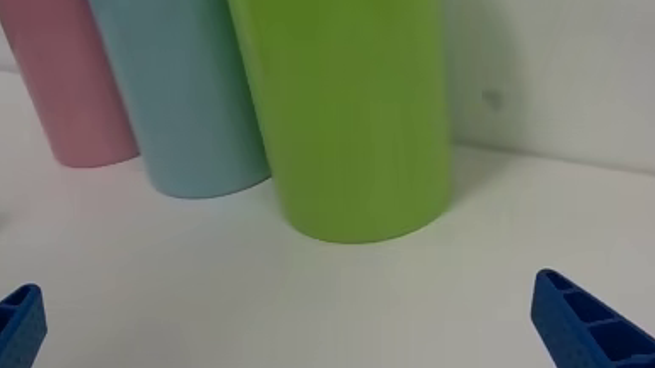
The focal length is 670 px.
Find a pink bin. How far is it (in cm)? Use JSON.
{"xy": [41, 4], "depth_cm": 63.4}
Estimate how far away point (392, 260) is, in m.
0.491
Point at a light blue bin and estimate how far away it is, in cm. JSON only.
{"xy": [165, 26], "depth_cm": 53.8}
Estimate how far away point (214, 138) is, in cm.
59.2
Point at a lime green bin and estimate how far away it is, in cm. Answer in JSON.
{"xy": [341, 48], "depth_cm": 44.5}
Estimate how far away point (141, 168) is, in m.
0.694
